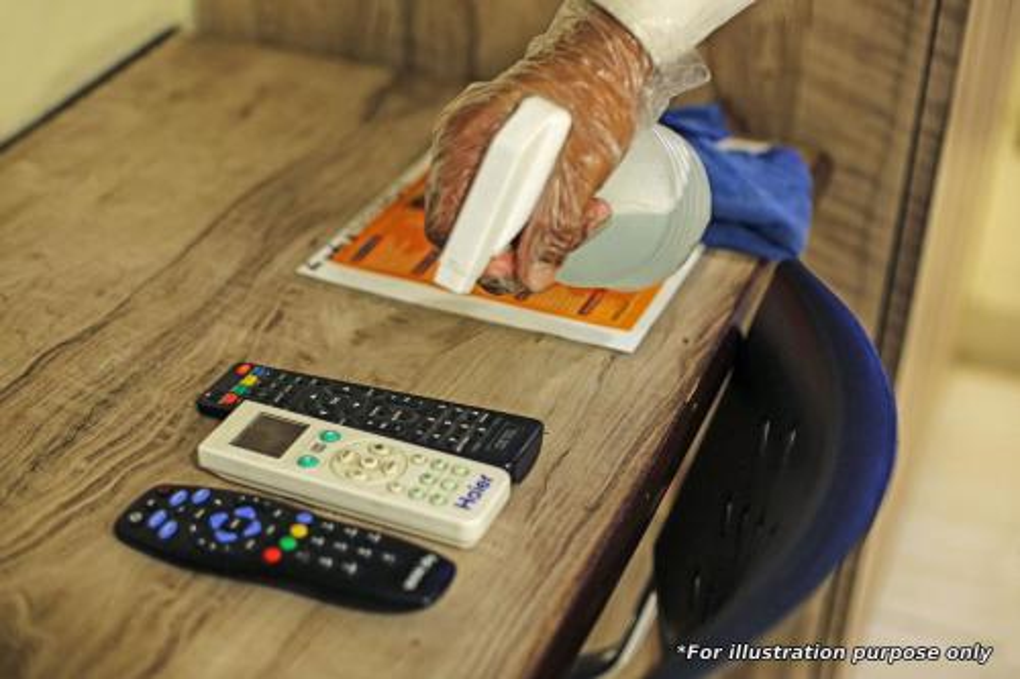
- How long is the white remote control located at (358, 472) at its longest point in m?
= 0.148
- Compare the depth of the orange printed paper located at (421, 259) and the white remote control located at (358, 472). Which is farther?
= orange printed paper
